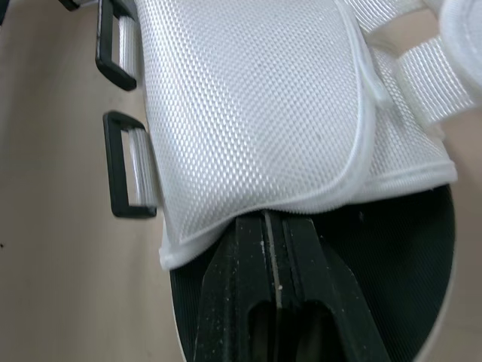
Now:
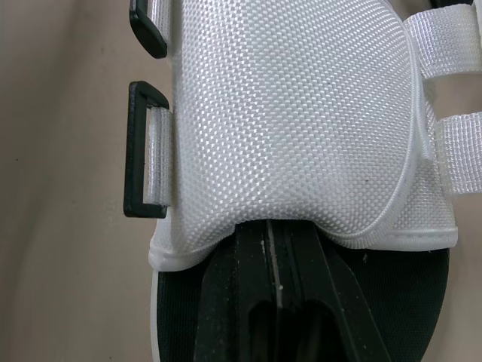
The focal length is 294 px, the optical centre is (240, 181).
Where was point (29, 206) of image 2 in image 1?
[64, 246]
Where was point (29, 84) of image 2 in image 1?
[55, 147]
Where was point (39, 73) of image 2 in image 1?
[61, 137]
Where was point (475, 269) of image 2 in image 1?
out of view
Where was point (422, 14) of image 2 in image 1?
out of view
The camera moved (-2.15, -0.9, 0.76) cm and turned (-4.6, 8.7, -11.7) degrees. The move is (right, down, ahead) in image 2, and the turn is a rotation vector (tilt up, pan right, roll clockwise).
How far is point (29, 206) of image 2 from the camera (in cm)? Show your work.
Same point in image 1: (64, 246)
Lens distortion: small
With the camera's turn undone = (64, 246) rotated by (4.6, -8.7, 11.7) degrees = (-9, 182)
Shift in x = -9 − 29 = -38 px
Pixels from centre = -9 − 240 = -249 px
Depth = (focal length × move right − pixels from centre × move ahead) ÷ shift = (294 × (-2.15) − (-249) × 0.76) ÷ (-38) = (-632.1 − (-189.24)) ÷ (-38) = -442.86 ÷ (-38) = 11.7 cm
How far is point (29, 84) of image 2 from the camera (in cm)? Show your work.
Same point in image 1: (55, 147)
Lens distortion: small
With the camera's turn undone = (55, 147) rotated by (4.6, -8.7, 11.7) degrees = (-3, 70)
Shift in x = -3 − 29 = -32 px
Pixels from centre = -3 − 240 = -243 px
Depth = (focal length × move right − pixels from centre × move ahead) ÷ shift = (294 × (-2.15) − (-243) × 0.76) ÷ (-32) = (-632.1 − (-184.68)) ÷ (-32) = -447.42 ÷ (-32) = 14.0 cm
